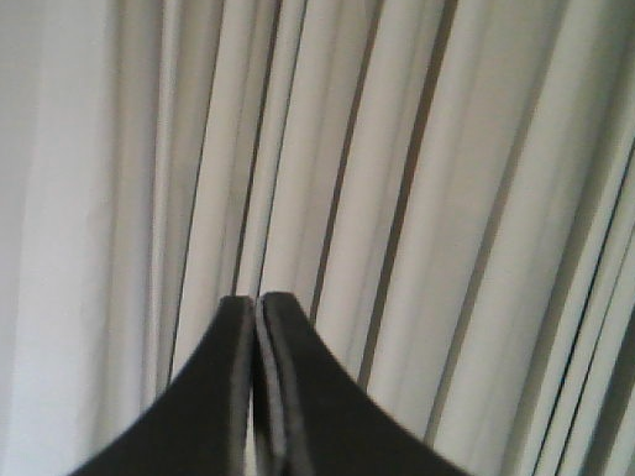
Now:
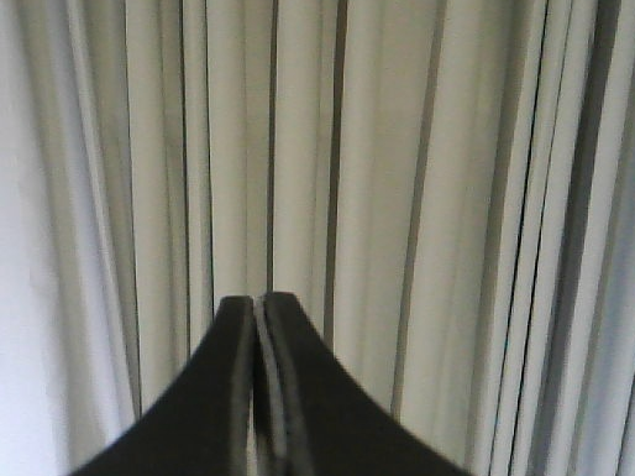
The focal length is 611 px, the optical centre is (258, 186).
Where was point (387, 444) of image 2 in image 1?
on the gripper
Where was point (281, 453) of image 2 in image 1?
on the gripper
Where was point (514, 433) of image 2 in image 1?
out of view
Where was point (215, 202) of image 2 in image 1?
[267, 264]
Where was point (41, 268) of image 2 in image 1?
[92, 299]
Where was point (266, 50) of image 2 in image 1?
[343, 126]
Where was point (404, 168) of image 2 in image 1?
[461, 265]
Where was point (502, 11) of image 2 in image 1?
[589, 131]
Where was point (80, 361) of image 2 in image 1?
[111, 390]
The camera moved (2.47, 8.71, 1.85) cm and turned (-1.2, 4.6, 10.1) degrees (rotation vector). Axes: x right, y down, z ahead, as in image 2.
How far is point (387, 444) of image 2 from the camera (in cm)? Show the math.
In image 1: it moves with the camera, so can't triangulate
Depth by eye ≈ 6.9 cm
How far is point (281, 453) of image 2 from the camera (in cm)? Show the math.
In image 1: it moves with the camera, so can't triangulate
Depth by eye ≈ 7.5 cm
